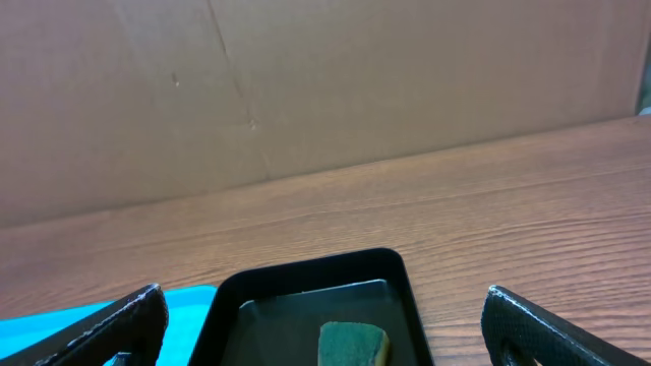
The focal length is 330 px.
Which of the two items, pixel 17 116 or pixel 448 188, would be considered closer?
pixel 448 188

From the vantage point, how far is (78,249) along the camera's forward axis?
0.573 meters

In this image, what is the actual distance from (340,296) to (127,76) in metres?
0.527

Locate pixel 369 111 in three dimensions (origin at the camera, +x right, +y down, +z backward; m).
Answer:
(0.085, -0.126, -0.592)

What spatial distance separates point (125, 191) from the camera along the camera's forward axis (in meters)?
0.693

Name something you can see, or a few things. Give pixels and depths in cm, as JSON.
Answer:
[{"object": "cardboard wall", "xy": [306, 93], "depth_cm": 58.0}, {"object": "green-yellow sponge", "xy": [355, 347], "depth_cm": 25.4}, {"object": "glossy black tray", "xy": [306, 280], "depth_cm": 34.7}]

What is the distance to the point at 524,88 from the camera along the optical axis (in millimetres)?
565

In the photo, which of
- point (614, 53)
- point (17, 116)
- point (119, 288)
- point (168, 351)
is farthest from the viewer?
point (17, 116)

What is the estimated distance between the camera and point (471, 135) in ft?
1.993

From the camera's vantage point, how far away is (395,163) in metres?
0.604

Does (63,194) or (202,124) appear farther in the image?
(63,194)

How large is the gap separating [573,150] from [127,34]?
0.738 meters

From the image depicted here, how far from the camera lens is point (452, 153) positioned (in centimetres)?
59.2

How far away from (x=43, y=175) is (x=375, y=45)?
717 mm

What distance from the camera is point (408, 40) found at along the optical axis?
0.534 meters

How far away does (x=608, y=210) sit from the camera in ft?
1.210

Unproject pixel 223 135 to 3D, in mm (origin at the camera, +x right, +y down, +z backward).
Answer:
(-187, -87, -623)

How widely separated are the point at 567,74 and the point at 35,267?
95.4 centimetres
